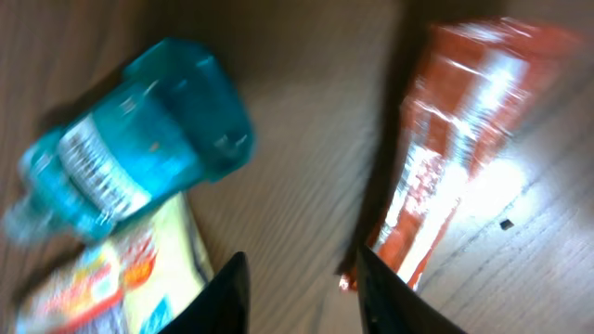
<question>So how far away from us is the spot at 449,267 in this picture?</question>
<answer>About 21 cm from the camera.</answer>
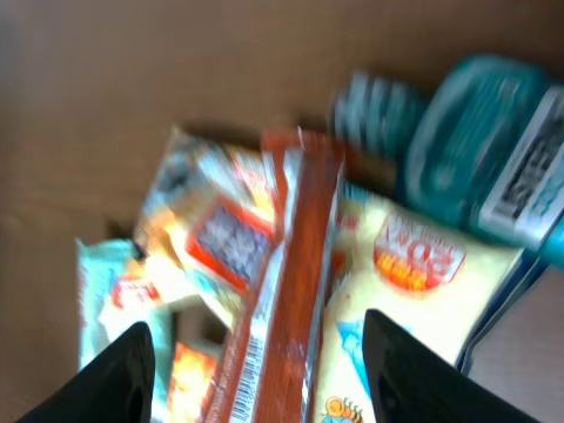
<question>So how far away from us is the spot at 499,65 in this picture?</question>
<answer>About 17 cm from the camera.</answer>
